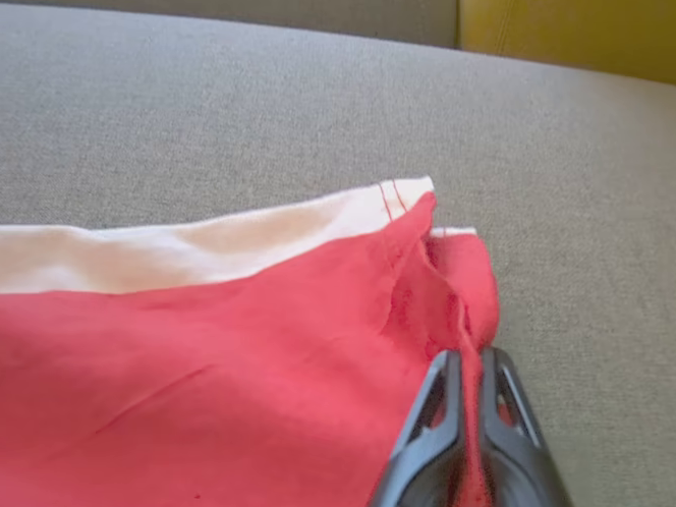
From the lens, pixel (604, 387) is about 175 millimetres away.
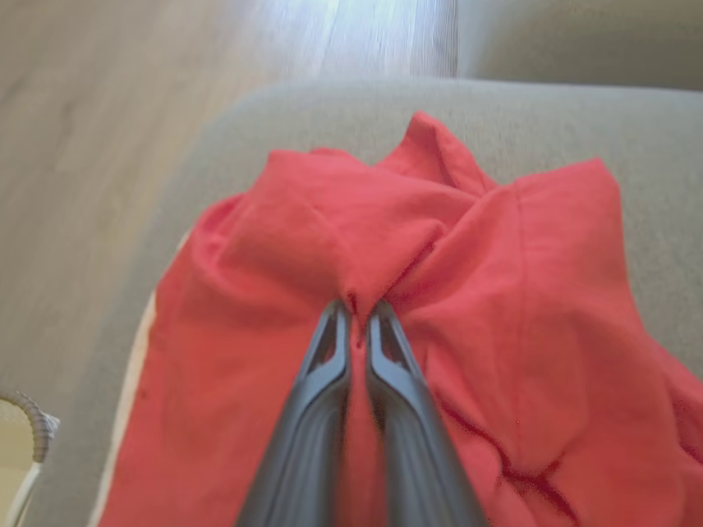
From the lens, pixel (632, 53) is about 364 millimetres away.
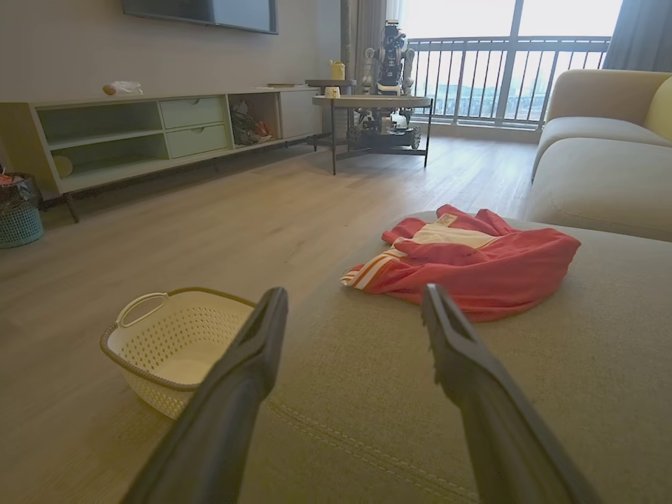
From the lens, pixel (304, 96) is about 2753 millimetres away.
